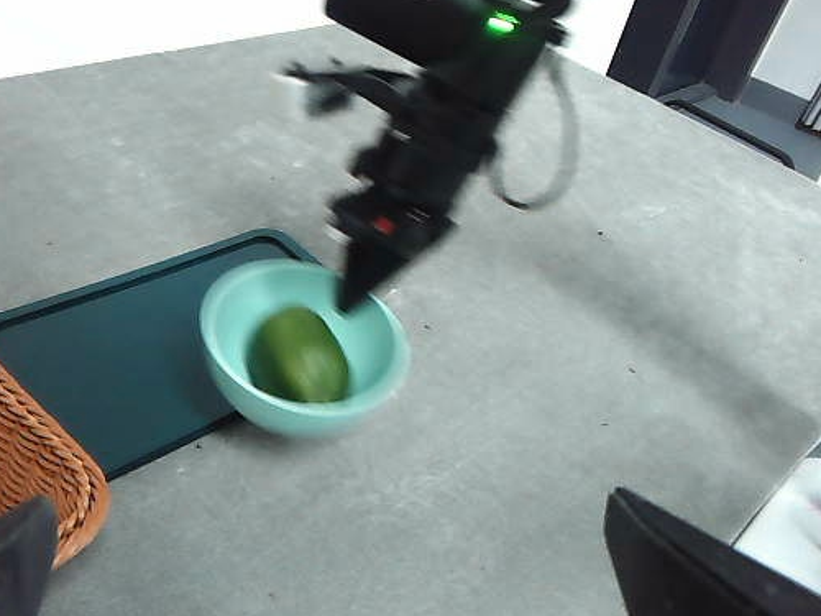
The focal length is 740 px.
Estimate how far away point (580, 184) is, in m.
0.813
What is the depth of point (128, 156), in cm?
71.4
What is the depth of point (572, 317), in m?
0.634
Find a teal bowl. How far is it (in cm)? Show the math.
Pixel: (253, 291)
Edge pixels: (206, 294), (382, 402)
Span in pixels = sqrt((382 - 206)**2 + (402 - 294)**2) = 206 px
Real span ~ 13.2 cm
Distance = focal length * real span / span in pixels = 740 * 13.2 / 206 = 47.4 cm
